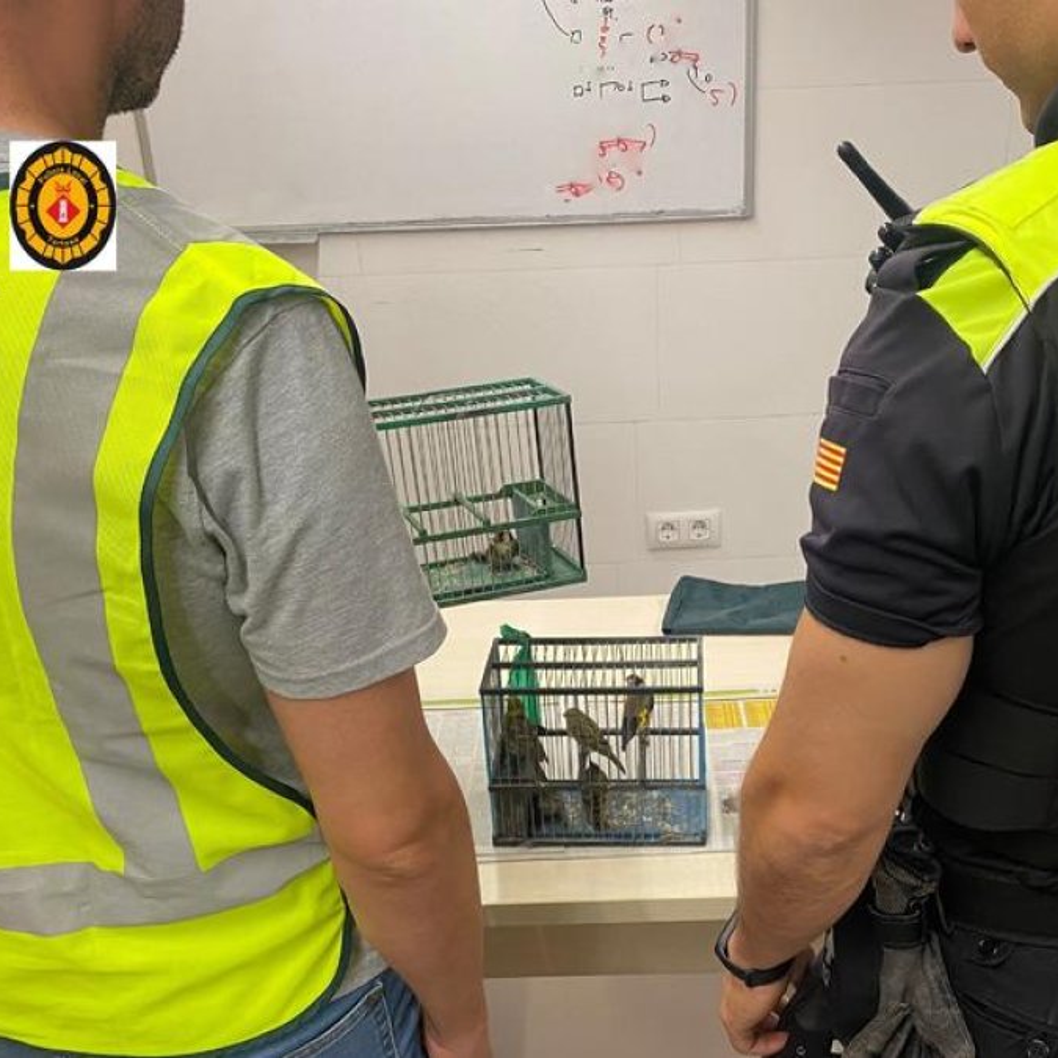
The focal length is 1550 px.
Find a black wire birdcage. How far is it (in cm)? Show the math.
Position in the image: (596, 742)
Edges: (485, 723), (704, 759)
Apparent size = sqrt((704 - 485)^2 + (759 - 723)^2) = 222 px
Actual size ≈ 22.4 cm
Depth = focal length * actual size / apparent size = 1550 * 22.4 / 222 = 156.4 cm
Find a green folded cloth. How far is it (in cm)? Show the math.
Position in the image: (732, 608)
Edges: (666, 610), (803, 607)
Apparent size = sqrt((803 - 666)^2 + (610 - 607)^2) = 137 px
Actual size ≈ 17.9 cm
Depth = focal length * actual size / apparent size = 1550 * 17.9 / 137 = 202.5 cm
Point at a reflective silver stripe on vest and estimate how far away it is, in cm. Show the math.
Position in the image: (85, 635)
Edges: (80, 928), (119, 188)
Apparent size = sqrt((119 - 80)^2 + (928 - 188)^2) = 741 px
Actual size ≈ 48.9 cm
Depth = focal length * actual size / apparent size = 1550 * 48.9 / 741 = 102.3 cm
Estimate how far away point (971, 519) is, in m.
1.037
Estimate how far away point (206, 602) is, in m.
1.027
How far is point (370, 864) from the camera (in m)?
1.114
